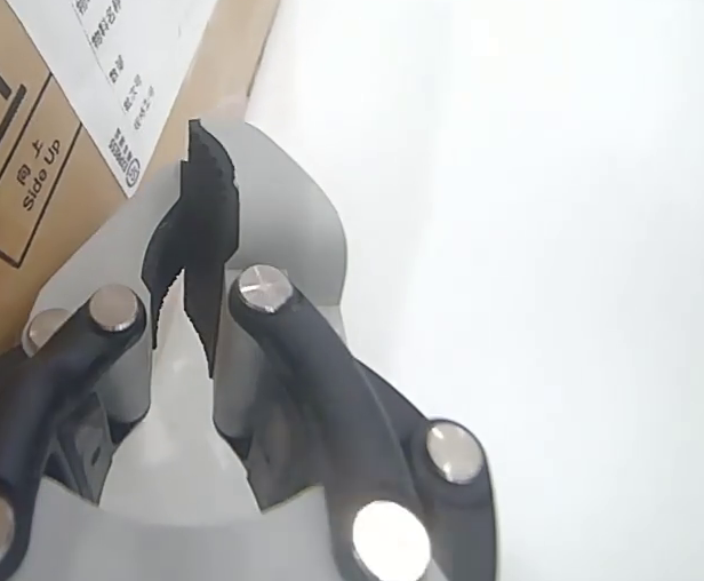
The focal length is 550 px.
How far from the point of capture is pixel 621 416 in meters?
0.194

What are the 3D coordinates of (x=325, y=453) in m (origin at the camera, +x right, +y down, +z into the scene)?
(-0.004, 0.020, 0.072)

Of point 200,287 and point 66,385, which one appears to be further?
point 200,287

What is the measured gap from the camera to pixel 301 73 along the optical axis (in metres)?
0.226

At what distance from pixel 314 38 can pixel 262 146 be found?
0.481ft

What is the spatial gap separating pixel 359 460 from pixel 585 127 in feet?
0.627

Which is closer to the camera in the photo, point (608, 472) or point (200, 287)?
point (200, 287)

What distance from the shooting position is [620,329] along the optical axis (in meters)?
0.202

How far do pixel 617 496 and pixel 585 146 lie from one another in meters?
0.114

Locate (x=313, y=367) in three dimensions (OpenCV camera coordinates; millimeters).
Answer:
(-6, 11, 80)

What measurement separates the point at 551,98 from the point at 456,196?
5.8cm

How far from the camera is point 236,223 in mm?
98

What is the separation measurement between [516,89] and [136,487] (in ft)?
0.656

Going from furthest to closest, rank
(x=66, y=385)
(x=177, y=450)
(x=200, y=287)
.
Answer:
(x=177, y=450), (x=200, y=287), (x=66, y=385)

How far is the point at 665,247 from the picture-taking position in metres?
0.211

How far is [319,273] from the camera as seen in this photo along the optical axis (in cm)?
9.9

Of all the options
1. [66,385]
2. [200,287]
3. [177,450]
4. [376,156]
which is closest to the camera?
[66,385]

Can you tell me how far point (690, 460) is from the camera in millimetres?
192

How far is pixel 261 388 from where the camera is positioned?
8.7 cm

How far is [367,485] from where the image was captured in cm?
6.9

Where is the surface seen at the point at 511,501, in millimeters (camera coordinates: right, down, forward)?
(42, 59, 186)

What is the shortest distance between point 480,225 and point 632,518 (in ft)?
0.303
